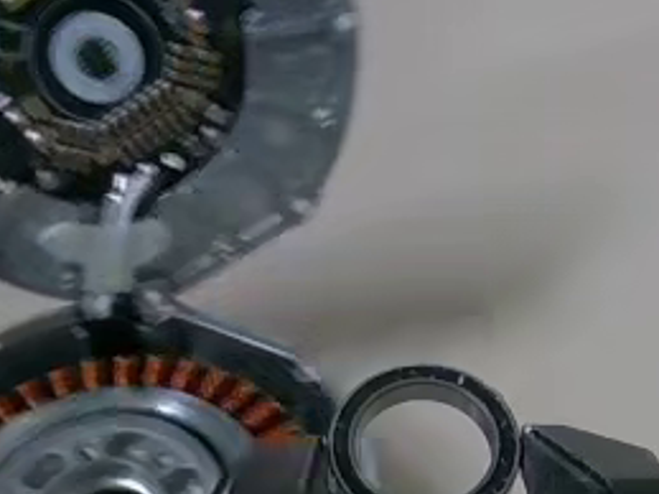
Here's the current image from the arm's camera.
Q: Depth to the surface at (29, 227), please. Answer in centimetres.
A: About 18.6 cm.
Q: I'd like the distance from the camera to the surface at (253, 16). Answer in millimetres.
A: That's 175 mm.
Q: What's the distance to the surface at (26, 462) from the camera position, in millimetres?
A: 173 mm, roughly.
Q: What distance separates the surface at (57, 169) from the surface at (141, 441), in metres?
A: It's about 0.052 m.
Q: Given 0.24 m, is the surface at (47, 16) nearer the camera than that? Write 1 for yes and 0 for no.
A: 1
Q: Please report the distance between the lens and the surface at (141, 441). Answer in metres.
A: I'd estimate 0.175 m.
